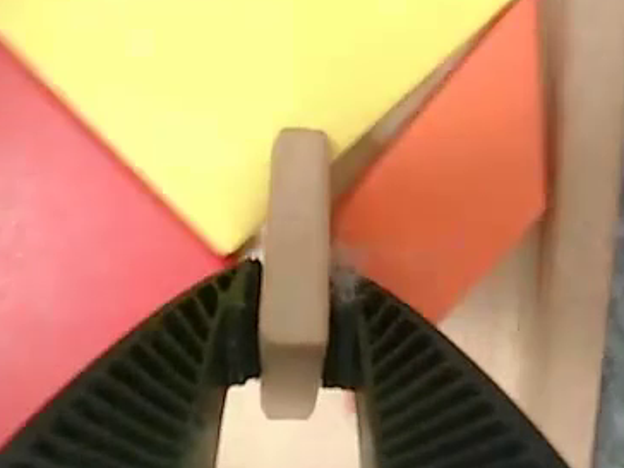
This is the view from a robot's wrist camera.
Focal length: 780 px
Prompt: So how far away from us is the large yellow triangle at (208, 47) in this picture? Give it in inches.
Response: about 4.9 in

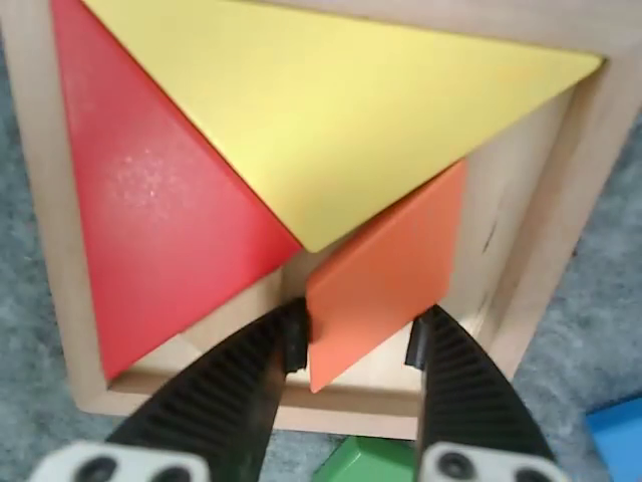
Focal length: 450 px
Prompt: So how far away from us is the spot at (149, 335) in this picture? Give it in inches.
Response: about 5.2 in

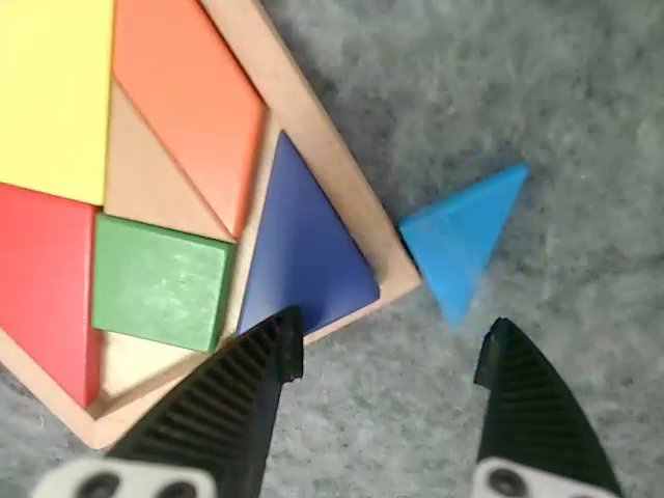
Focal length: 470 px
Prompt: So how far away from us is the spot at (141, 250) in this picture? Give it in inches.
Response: about 5.3 in

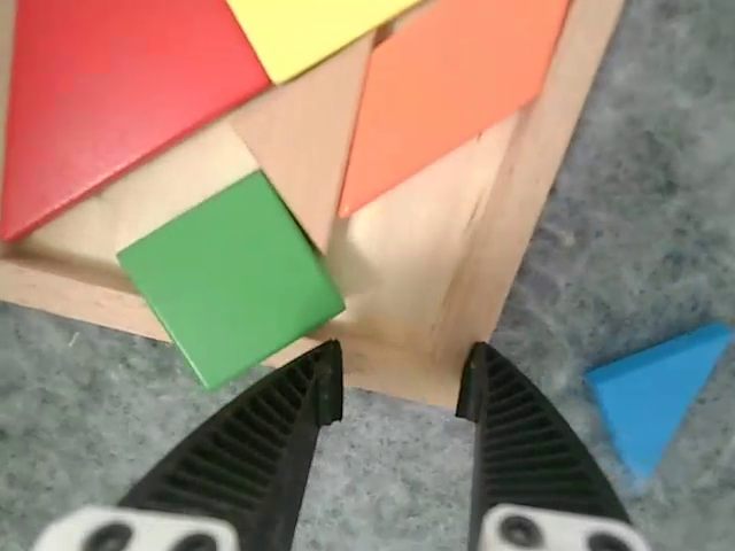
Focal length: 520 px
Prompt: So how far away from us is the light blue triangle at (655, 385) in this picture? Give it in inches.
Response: about 5.1 in

